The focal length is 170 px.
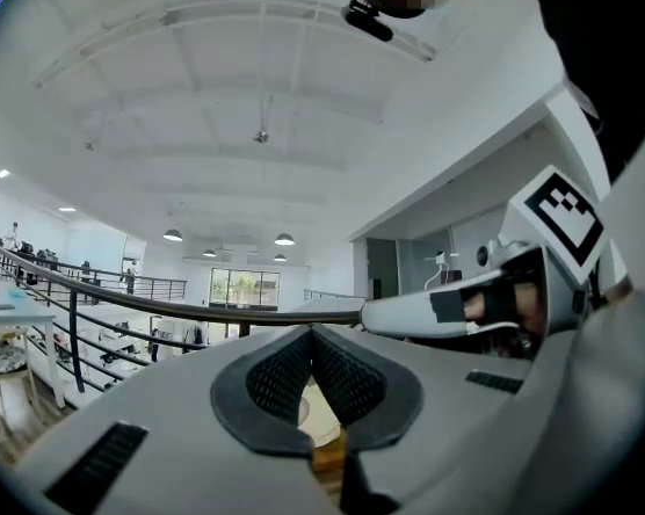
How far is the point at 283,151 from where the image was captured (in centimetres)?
304.4

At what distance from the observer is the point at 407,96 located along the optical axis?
159.5 centimetres

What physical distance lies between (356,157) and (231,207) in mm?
3935

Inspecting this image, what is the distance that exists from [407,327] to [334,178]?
4.250 metres

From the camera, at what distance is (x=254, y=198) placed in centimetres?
442.6

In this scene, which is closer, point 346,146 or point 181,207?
point 346,146

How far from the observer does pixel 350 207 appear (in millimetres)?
3461

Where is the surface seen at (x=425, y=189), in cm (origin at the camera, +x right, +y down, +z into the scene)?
(113.2, -72.0, 169.1)

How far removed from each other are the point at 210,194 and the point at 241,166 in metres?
1.430

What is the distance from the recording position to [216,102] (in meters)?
1.754

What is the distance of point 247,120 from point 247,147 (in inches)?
27.44

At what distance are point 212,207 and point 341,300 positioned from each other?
15.880ft

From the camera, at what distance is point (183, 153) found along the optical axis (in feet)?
8.606

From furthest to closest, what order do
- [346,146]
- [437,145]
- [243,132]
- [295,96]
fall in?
[346,146] → [243,132] → [295,96] → [437,145]

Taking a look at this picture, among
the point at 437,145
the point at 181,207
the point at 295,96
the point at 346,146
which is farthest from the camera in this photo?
the point at 181,207

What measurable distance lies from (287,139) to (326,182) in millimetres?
1545

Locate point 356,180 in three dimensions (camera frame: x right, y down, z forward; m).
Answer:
(0.673, -1.476, 3.153)

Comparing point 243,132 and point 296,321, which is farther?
point 243,132

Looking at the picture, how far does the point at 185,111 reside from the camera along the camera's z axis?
177.4 cm

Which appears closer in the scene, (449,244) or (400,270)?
(449,244)

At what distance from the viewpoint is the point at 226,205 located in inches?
187.21

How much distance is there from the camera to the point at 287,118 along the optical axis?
2.293m

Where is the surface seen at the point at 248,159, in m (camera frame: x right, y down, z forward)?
(-1.516, -2.026, 3.109)
